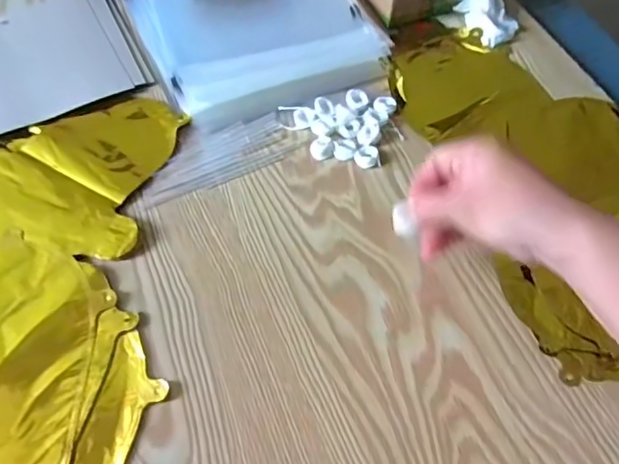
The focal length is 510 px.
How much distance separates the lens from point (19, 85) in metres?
0.54

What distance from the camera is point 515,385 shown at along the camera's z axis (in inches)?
14.11

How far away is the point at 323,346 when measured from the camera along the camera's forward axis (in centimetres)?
37.9

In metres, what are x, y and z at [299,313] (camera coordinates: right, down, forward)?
(-0.007, 0.065, 0.396)

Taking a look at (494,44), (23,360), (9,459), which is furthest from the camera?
(494,44)

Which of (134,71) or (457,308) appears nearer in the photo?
(457,308)

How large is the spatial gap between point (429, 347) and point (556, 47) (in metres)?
0.38

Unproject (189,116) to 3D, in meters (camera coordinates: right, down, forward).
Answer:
(-0.111, -0.106, 0.496)

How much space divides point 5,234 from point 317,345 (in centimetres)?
28.0

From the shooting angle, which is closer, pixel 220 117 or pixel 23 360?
pixel 23 360

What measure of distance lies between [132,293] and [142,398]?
8.7cm

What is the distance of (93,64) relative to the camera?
0.55m

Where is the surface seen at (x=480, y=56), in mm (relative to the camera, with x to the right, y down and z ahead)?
(183, -183, 550)

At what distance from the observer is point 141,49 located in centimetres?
56.2

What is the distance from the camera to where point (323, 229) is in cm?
43.8

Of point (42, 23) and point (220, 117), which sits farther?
point (42, 23)

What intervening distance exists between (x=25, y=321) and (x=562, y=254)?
383mm

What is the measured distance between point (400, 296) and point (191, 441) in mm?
189

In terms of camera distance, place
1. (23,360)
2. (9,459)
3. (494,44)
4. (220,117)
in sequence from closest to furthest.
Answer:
(9,459) < (23,360) < (220,117) < (494,44)

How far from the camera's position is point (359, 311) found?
0.40 m

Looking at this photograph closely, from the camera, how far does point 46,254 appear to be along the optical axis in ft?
1.39

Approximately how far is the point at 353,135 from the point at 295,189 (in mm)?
79

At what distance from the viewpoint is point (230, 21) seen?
1.859ft
